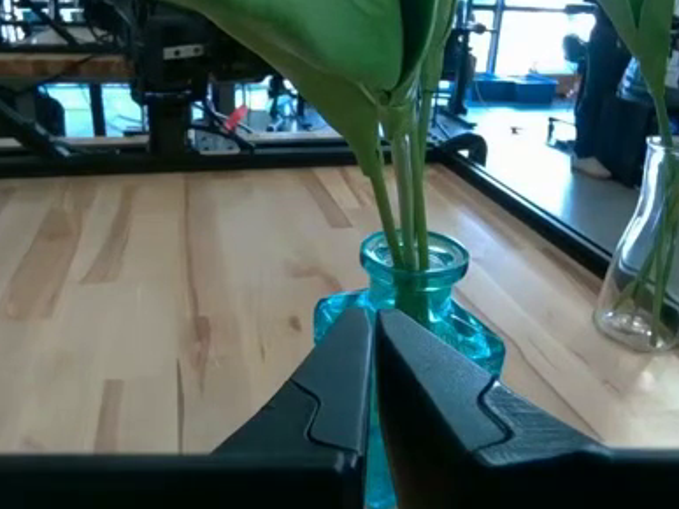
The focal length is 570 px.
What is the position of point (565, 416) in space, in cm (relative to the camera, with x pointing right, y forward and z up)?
(13.4, 34.2, -9.6)

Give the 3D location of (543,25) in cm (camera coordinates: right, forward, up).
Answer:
(169.6, 473.5, 191.0)

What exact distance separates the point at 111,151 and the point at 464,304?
499 mm

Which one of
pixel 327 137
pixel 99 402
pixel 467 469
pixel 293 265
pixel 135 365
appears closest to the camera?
pixel 467 469

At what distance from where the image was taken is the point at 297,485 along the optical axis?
34 millimetres

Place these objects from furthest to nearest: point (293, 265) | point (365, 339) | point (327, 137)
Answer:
point (327, 137)
point (293, 265)
point (365, 339)

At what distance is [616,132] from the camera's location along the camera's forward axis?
3366 mm

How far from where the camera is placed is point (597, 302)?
44.0 cm

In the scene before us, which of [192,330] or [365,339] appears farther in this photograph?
[192,330]

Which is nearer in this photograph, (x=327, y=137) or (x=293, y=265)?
(x=293, y=265)

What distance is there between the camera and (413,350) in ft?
0.28

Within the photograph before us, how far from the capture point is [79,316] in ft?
1.35

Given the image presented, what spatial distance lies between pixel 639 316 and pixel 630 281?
25mm

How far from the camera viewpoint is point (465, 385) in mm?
75

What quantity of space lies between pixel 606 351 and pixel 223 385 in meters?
0.26

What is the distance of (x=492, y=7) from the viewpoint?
4617 mm

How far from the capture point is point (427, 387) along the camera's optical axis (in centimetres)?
7.5

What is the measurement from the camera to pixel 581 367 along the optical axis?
38.6 cm

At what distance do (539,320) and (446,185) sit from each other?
12.13 inches

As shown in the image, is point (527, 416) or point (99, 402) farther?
point (99, 402)

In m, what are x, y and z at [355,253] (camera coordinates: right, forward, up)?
(0.014, 0.530, 0.001)

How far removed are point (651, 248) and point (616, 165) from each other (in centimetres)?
336.0

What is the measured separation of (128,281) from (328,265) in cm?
16.8
